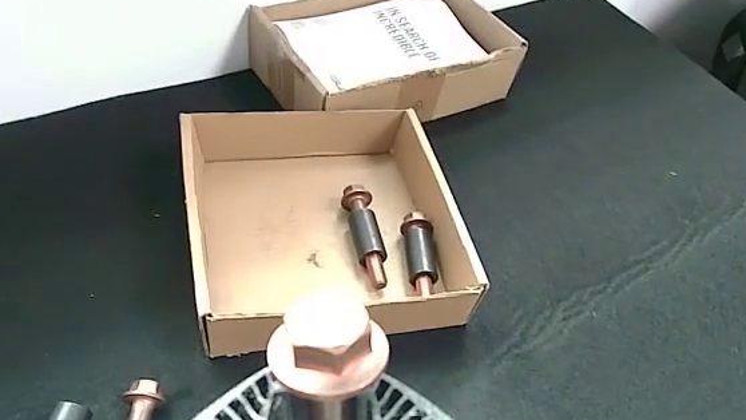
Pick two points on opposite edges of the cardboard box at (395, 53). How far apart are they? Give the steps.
Real span ≈ 20.3 cm
Opposite edges: (260, 78), (514, 32)
Span in pixels = sqrt((514 - 260)^2 + (78 - 32)^2) = 258 px
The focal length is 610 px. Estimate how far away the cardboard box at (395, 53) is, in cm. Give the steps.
Depth = focal length * real span / span in pixels = 610 * 20.3 / 258 = 48.0 cm
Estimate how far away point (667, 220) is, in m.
0.48
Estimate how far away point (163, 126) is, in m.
0.41
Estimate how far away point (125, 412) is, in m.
0.29
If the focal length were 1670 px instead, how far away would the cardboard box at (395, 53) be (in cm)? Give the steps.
Depth = focal length * real span / span in pixels = 1670 * 20.3 / 258 = 131.4 cm
